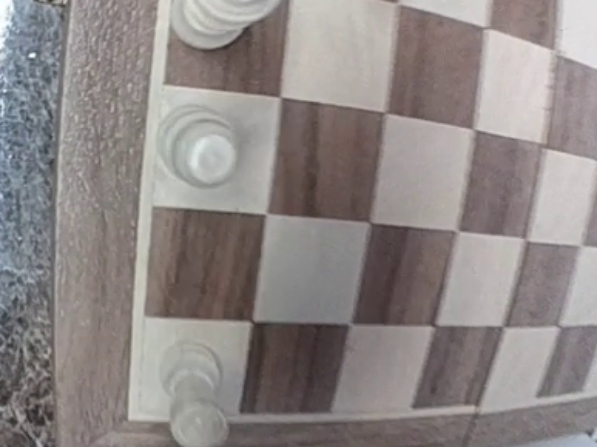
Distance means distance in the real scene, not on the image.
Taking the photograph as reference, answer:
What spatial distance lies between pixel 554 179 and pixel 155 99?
5.01 inches

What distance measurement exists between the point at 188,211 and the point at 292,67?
0.04 metres

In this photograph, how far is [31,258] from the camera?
0.14 meters

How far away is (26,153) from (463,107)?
5.01 inches

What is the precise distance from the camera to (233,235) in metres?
0.14

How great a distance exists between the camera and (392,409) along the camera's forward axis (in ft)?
0.55

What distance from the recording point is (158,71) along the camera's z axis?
12.2cm

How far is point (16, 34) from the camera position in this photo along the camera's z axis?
0.424 ft

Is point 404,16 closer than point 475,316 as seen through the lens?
Yes

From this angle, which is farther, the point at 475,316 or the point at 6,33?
the point at 475,316

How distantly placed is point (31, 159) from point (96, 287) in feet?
0.15

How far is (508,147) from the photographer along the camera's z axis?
0.507 ft

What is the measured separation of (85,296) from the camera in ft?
0.42

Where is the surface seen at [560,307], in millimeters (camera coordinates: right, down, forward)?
(97, 29, 178)

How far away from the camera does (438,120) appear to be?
14.6 centimetres

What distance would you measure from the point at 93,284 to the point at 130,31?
65 millimetres

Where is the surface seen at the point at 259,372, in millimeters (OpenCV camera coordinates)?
(-11, 43, 149)

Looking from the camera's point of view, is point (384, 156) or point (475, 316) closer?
point (384, 156)

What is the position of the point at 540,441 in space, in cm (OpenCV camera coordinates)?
(11.2, 9.4, 20.8)

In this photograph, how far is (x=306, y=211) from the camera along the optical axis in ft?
0.46
